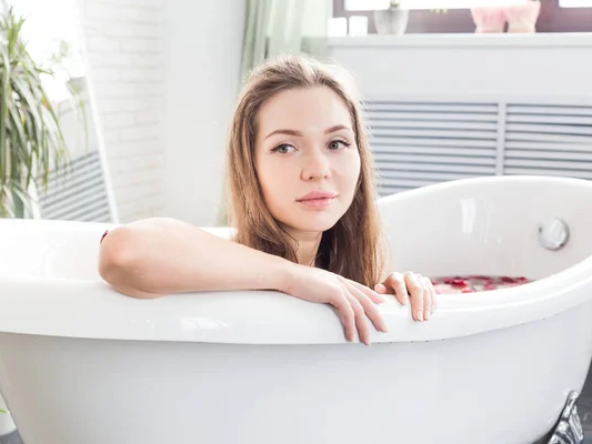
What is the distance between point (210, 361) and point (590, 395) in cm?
154

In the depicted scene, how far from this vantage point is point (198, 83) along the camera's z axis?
3.74 meters

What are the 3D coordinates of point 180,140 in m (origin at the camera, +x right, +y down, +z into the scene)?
(-0.49, -0.34, 3.83)

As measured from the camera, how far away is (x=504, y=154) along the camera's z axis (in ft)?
10.6

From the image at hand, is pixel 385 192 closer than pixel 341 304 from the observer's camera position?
No

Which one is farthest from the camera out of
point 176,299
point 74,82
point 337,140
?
point 74,82

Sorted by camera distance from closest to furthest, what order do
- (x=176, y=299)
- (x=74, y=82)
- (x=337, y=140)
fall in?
1. (x=176, y=299)
2. (x=337, y=140)
3. (x=74, y=82)

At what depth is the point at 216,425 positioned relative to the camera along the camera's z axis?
4.64ft

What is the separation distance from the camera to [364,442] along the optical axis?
60.1 inches

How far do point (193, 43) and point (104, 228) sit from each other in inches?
70.7

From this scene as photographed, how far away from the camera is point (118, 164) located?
3589 millimetres

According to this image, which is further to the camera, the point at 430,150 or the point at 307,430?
the point at 430,150

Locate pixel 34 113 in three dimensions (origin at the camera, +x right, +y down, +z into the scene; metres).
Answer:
(-0.66, -0.27, 2.30)

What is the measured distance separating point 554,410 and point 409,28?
2012 millimetres

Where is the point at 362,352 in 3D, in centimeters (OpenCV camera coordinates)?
(11, 21, 144)

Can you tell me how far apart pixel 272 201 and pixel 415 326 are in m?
0.34

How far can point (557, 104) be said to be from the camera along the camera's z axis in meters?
3.11

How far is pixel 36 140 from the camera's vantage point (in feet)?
7.62

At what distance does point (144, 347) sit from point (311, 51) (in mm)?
2323

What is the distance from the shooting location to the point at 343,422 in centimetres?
148

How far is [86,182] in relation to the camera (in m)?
3.12

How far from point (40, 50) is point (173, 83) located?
1.02 m

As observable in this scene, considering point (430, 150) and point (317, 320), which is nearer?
point (317, 320)
